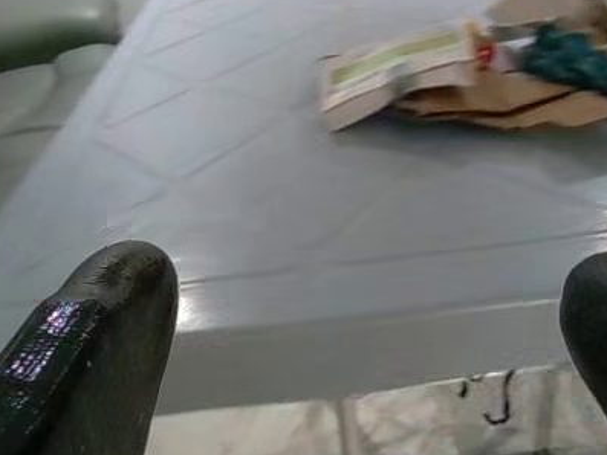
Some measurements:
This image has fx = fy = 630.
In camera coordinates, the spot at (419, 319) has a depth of 0.233 m.
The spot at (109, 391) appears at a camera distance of 0.074 m.
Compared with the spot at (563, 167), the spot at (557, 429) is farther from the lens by 0.700 m.
